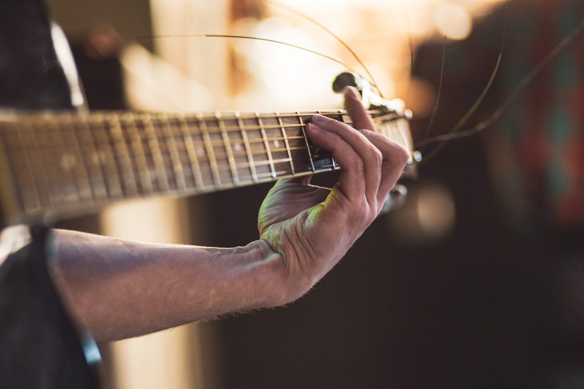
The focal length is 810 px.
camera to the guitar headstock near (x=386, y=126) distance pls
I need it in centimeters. 69.2 centimeters
